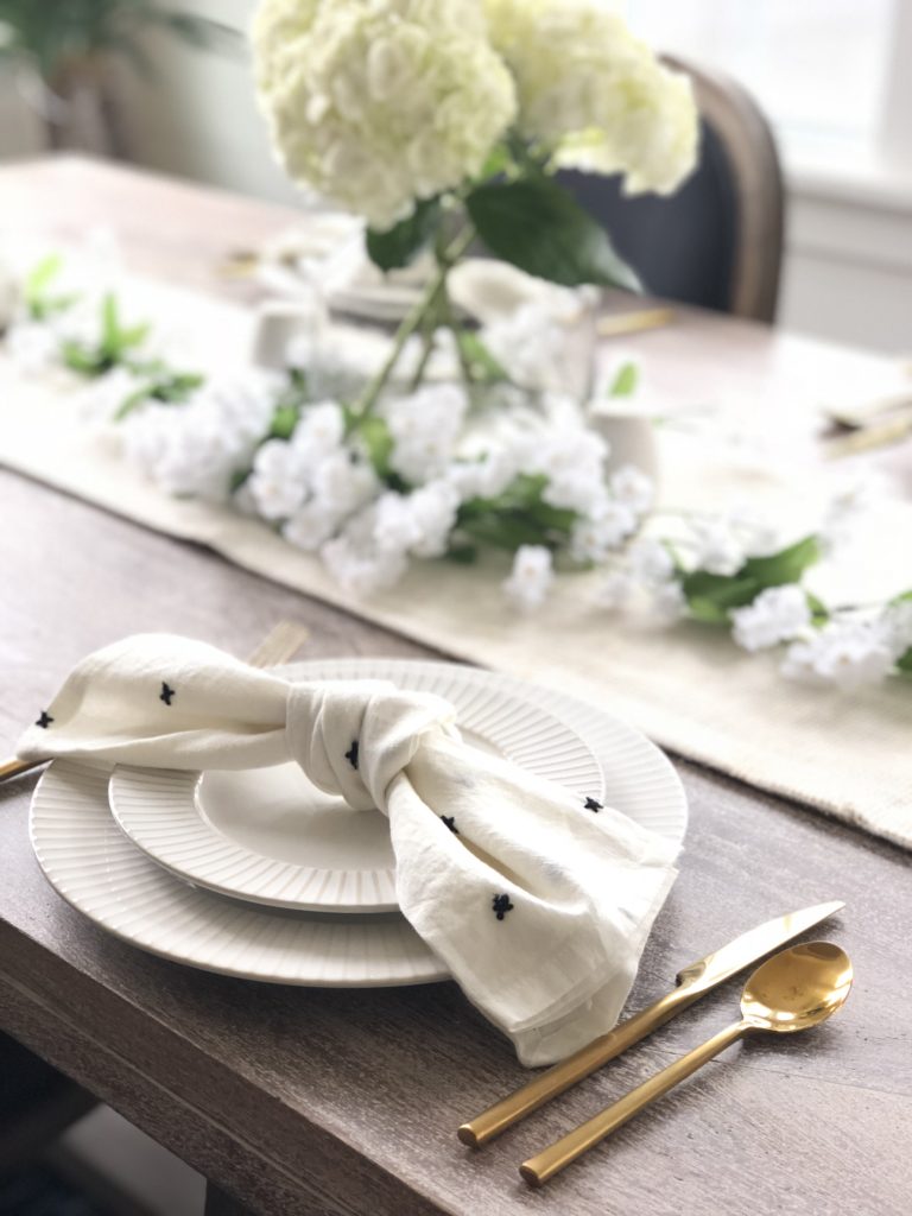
- Depth to the gold knife at (647, 1020), please.
A: 49.6 inches
B: 33.7 inches
C: 72.9 inches
- B
- In the actual world, the gold knife at (647, 1020) is how far from the white charger plate at (279, 931)?
A: 3.4 inches
B: 2.1 inches
C: 5.7 inches
- C
- Estimate how far from the lens the white charger plate at (279, 931) is.
A: 34.6 inches
B: 117.9 inches
C: 217.4 inches
D: 63.9 inches
- A
- Tell me the distance from the viewpoint to the white linen napkin at (442, 804).
A: 21.1 inches
B: 35.5 inches
- B
- Straight-line distance, the gold spoon at (762, 1007) to the white linen napkin at (442, 804)?
A: 17.7 inches
B: 10.1 inches
C: 5.8 inches
- C
